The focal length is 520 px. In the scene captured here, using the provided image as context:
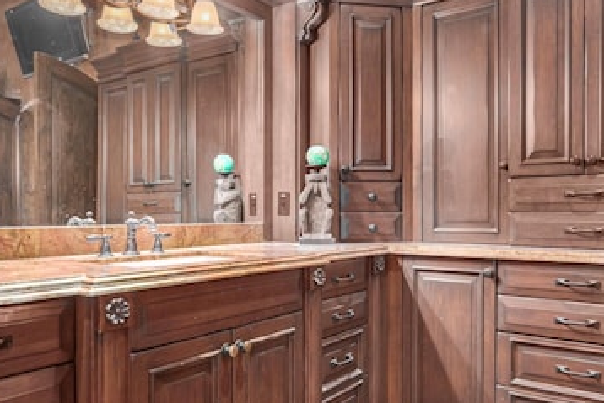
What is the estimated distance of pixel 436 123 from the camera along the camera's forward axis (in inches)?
98.1

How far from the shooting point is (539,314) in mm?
2016

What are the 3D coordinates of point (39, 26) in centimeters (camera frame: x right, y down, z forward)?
(-88, -59, 183)

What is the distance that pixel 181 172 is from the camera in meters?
2.33

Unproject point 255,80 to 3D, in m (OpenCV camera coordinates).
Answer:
(-0.22, -0.60, 2.61)

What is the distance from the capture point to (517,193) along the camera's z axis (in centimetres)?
224

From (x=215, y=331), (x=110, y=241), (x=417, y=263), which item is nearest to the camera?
(x=215, y=331)

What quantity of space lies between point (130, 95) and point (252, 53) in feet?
2.32

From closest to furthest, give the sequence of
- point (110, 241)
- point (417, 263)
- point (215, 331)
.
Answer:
point (215, 331)
point (110, 241)
point (417, 263)

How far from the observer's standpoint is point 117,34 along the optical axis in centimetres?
209

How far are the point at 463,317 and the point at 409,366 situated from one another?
361 millimetres

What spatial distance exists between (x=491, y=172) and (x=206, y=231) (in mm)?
1321

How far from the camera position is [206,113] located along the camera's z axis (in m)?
2.45

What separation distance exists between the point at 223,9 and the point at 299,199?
0.96 m

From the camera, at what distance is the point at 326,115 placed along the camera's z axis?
254cm

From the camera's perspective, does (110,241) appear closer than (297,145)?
Yes

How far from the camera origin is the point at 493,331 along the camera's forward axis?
2.12 metres

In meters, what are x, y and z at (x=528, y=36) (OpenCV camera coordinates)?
(0.98, -0.71, 2.22)

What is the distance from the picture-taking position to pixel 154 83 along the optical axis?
2233 millimetres

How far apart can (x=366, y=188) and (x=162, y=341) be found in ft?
4.82

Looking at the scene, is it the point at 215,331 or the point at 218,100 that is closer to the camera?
the point at 215,331

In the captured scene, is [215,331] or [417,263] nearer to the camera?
[215,331]

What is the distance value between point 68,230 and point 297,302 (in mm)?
848
